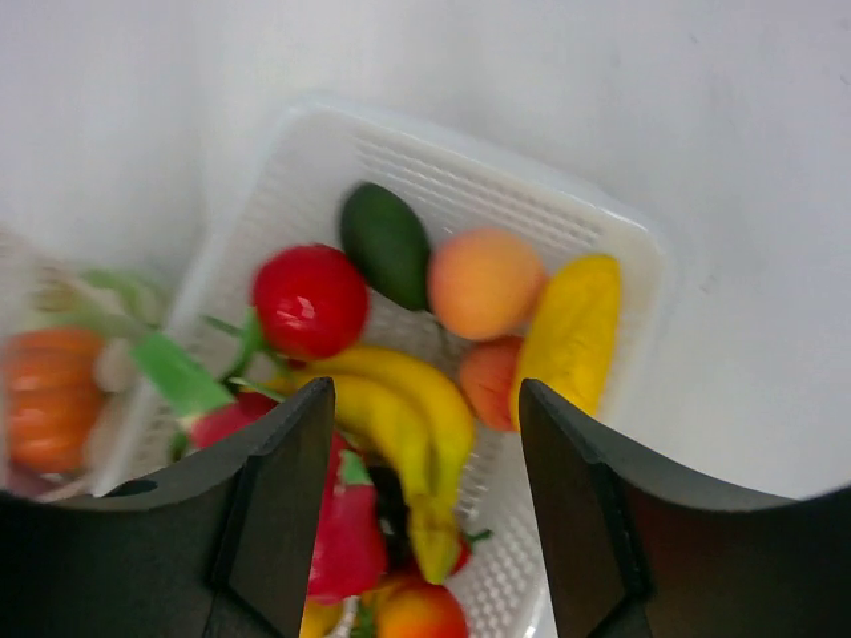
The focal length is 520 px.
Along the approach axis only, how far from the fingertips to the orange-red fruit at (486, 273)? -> 0.145 meters.
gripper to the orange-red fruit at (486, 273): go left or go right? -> Right, judging by the image.
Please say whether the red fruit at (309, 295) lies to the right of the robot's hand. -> No
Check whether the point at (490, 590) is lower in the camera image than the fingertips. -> Yes.
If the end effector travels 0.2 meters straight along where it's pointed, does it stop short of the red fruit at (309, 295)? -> No
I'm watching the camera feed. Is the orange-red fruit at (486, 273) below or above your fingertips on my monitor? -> In the frame, the orange-red fruit at (486, 273) is above the fingertips.
